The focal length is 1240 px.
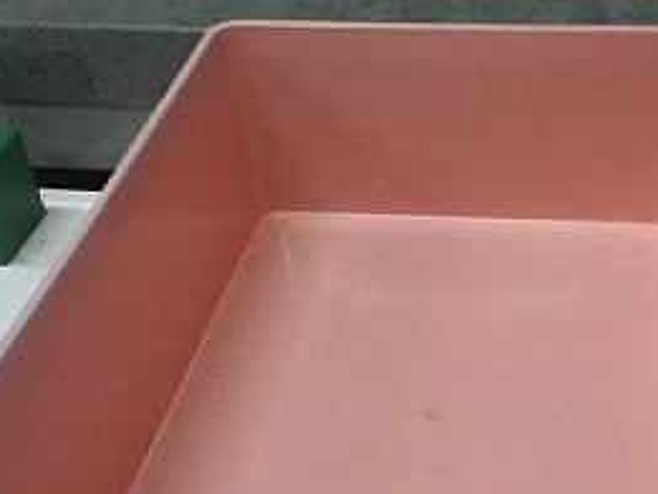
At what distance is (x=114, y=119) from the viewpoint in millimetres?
652

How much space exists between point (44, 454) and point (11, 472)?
20mm

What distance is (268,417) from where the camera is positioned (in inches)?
20.19

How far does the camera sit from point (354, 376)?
528 millimetres

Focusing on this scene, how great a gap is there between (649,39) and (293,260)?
0.640ft

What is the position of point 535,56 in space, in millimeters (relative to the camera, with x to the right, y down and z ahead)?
(93, -86, 561)

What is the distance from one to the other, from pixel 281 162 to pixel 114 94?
0.09 m

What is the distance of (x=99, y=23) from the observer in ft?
2.05

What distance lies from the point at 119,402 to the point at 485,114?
22.0cm

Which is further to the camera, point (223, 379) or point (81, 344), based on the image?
point (223, 379)

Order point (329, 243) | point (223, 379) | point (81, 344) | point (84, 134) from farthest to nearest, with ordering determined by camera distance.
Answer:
point (84, 134) > point (329, 243) > point (223, 379) > point (81, 344)

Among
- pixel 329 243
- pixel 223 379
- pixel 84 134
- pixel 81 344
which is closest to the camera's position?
pixel 81 344

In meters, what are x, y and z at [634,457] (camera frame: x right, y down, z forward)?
(0.119, 0.082, 0.471)

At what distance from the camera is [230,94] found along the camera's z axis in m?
0.60

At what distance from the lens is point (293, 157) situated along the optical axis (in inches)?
24.33

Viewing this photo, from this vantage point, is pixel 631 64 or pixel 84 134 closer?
pixel 631 64

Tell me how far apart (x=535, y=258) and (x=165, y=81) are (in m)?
0.20

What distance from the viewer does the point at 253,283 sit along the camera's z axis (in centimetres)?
59.0

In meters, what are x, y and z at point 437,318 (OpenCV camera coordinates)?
(0.048, 0.032, 0.555)

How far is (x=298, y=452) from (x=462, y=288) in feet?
0.41

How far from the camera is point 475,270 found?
58.0 cm

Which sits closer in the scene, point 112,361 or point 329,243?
point 112,361

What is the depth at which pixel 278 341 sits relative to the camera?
55.3 centimetres
